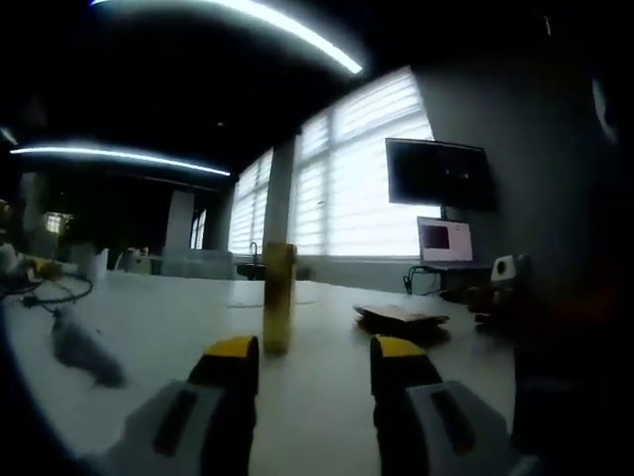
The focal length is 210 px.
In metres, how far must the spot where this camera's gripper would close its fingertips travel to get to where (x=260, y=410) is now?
0.102

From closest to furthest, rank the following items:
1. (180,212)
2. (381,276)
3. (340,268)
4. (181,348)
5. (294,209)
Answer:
(181,348)
(381,276)
(340,268)
(294,209)
(180,212)

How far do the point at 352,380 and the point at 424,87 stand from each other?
219.5cm

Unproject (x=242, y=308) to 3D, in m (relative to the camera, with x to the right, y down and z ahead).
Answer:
(-0.192, 0.170, 0.486)

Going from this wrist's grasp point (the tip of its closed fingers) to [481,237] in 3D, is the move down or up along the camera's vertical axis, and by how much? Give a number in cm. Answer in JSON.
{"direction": "up", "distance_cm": 7.2}

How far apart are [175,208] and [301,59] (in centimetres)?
453.8

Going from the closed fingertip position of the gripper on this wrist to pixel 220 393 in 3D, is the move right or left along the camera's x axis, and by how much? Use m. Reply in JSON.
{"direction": "left", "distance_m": 0.033}

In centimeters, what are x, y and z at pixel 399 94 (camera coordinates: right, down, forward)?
(82.8, -149.5, 165.3)

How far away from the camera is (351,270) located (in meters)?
1.905

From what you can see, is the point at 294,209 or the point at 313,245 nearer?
the point at 313,245

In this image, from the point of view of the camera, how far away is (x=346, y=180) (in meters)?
2.172

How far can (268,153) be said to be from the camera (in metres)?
3.861

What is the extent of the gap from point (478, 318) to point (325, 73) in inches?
118.19

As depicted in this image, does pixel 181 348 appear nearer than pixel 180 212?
Yes

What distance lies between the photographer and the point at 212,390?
0.182ft

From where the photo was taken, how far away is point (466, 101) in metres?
1.087

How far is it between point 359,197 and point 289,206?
1.285m

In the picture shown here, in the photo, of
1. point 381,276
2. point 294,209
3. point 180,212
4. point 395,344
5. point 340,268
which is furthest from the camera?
point 180,212

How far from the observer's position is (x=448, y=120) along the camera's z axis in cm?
124.0

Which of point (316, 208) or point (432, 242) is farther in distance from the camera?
point (316, 208)

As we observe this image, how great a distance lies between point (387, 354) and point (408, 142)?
1229 mm

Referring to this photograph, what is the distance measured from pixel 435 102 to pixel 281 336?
78.74 inches

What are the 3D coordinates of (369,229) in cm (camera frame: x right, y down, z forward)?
(45.7, -10.3, 184.4)

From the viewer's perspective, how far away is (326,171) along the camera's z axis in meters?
2.460

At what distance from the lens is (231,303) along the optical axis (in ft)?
1.712

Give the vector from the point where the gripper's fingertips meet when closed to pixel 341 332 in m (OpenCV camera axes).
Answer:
(0.044, 0.119, 0.238)

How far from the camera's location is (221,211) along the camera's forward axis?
5.543m
